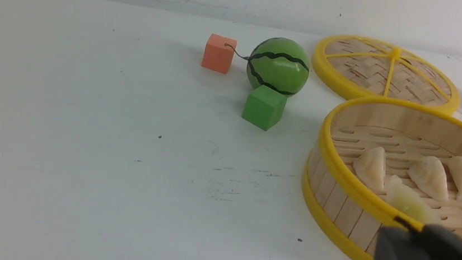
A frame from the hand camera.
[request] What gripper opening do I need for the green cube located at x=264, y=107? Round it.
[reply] about 0.05 m
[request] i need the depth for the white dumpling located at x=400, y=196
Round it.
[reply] about 0.46 m
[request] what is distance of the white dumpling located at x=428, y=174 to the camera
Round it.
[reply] about 0.51 m
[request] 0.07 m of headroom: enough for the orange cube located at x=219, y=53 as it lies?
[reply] yes
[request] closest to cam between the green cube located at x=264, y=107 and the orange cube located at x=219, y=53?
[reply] the green cube
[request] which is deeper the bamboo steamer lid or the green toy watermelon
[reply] the bamboo steamer lid
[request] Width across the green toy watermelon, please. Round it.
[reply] about 0.08 m
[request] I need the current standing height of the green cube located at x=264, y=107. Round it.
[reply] about 0.04 m
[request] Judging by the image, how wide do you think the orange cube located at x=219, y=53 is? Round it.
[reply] about 0.04 m
